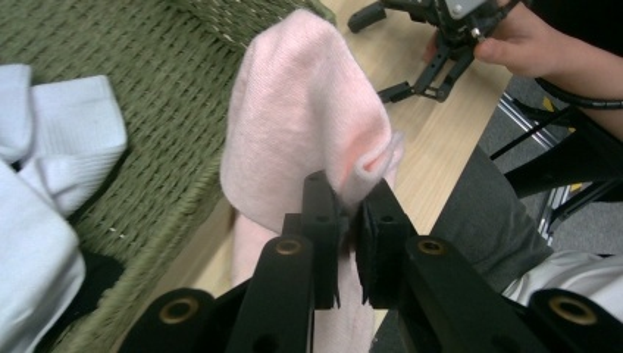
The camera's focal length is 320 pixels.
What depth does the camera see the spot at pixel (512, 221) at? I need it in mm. 452 mm
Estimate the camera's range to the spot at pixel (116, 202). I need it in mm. 246 mm
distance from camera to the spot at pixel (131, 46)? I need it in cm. 27.1 cm
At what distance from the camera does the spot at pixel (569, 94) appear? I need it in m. 0.350 m
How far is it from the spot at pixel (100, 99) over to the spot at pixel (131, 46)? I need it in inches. 2.2 in
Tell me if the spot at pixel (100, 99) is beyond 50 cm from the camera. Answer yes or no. No
